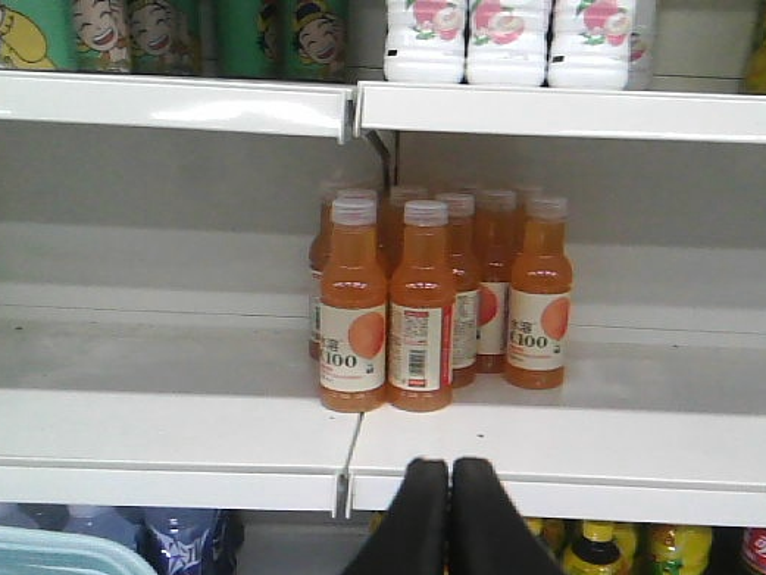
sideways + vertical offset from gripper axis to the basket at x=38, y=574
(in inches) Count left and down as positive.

[7.3, 6.0]

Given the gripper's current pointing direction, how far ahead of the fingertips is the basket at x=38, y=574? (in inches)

6.8

